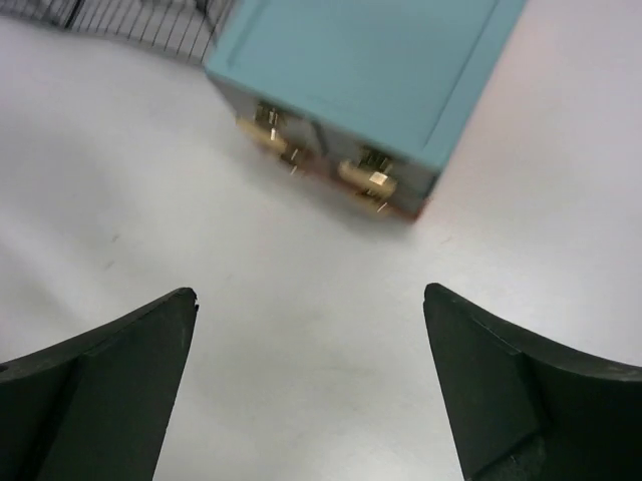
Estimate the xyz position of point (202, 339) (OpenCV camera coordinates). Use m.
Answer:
(-0.115, 0.091, 0.375)

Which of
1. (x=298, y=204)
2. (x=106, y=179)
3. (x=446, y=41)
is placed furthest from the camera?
(x=106, y=179)

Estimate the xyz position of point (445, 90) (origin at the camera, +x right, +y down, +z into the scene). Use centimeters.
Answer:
(7.3, -9.1, 23.3)

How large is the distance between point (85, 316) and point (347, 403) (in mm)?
272

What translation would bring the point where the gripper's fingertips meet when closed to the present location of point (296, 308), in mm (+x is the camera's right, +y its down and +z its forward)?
(-20, 41, 219)

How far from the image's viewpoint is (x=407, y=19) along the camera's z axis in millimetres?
244

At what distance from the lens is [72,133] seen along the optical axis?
43.0 centimetres

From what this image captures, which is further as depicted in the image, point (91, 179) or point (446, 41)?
point (91, 179)

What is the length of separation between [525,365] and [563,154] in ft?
1.164

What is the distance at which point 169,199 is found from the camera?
40.3cm

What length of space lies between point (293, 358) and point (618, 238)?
306mm

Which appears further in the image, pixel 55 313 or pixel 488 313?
pixel 55 313

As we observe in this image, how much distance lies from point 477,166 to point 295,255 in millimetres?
190

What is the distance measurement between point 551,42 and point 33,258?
22.30 inches

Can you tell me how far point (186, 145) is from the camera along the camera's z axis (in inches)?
16.17

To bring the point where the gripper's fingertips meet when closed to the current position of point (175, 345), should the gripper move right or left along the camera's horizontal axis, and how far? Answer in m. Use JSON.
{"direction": "left", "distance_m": 0.043}

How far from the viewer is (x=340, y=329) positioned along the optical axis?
360 mm

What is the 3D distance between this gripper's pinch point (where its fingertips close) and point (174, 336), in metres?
0.049

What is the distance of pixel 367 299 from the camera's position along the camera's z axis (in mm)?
362

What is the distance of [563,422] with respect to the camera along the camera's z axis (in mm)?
63

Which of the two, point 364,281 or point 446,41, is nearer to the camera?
point 446,41

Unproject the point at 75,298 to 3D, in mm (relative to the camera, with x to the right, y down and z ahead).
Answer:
(-251, 55, 398)

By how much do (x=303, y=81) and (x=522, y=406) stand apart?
22.1cm

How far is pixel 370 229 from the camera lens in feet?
1.221

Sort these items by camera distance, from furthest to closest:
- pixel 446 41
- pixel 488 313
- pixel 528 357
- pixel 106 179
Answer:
pixel 106 179 → pixel 446 41 → pixel 488 313 → pixel 528 357

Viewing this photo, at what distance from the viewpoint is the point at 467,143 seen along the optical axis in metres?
0.374

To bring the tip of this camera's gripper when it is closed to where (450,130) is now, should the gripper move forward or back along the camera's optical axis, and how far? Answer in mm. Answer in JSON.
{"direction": "forward", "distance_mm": 77}
